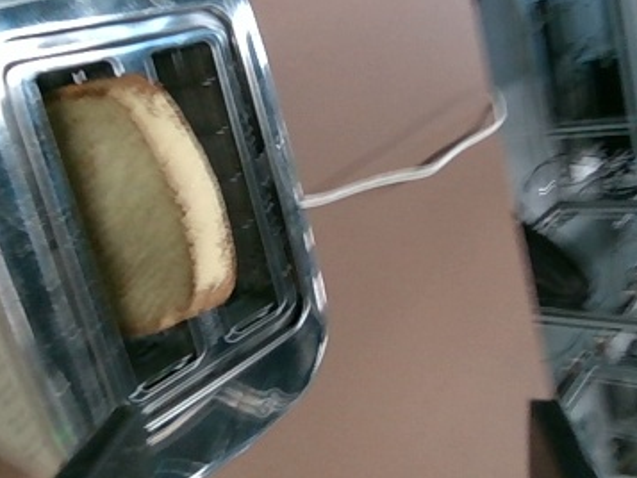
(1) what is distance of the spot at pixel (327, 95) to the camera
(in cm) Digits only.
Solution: 62.0
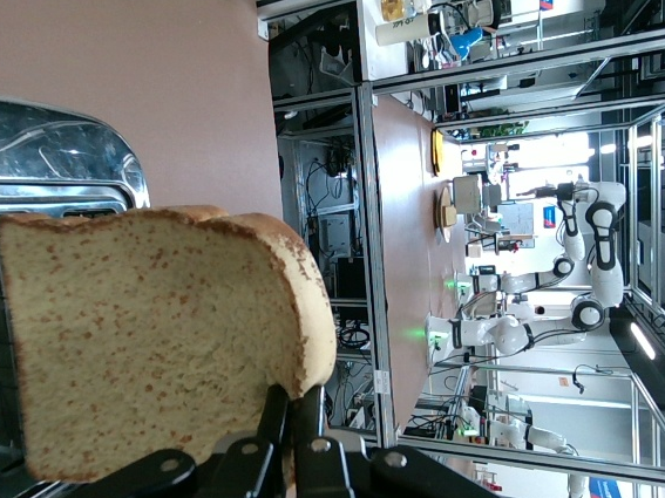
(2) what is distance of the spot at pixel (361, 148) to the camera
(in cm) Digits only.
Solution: 112.1
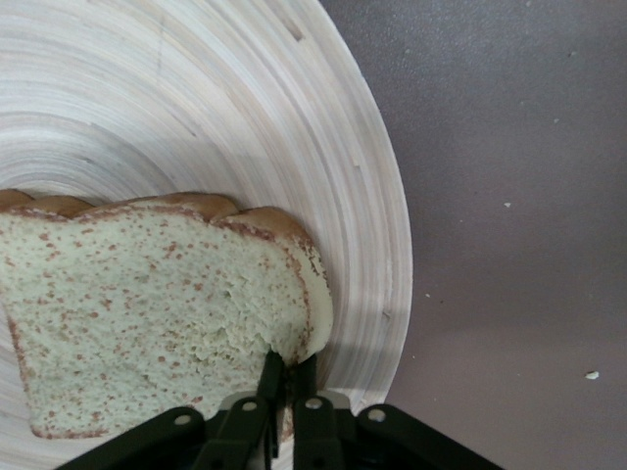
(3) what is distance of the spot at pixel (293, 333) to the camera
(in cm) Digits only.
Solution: 13.8
